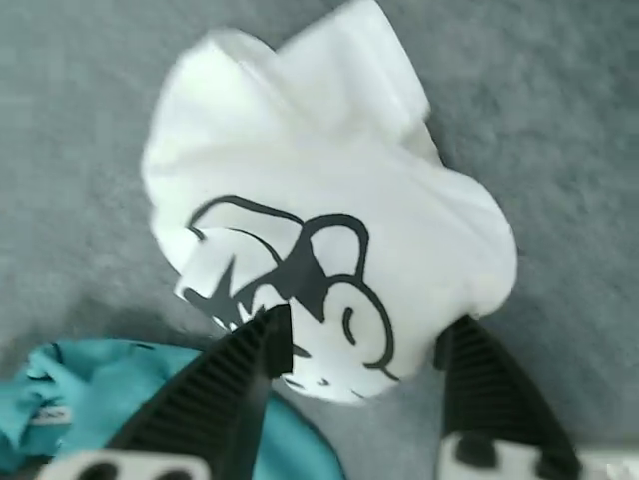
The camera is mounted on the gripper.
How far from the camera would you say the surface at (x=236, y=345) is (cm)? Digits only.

11.2

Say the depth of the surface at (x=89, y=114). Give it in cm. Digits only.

28.4

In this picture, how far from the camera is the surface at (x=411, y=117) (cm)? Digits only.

21.2

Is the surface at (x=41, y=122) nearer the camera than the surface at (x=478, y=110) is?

nope

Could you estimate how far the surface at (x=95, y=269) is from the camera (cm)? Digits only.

29.1

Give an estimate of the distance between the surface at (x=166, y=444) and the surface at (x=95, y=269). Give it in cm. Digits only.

23.9

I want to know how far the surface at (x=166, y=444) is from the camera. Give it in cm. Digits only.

8.2

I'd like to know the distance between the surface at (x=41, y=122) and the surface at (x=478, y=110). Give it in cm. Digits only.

27.0

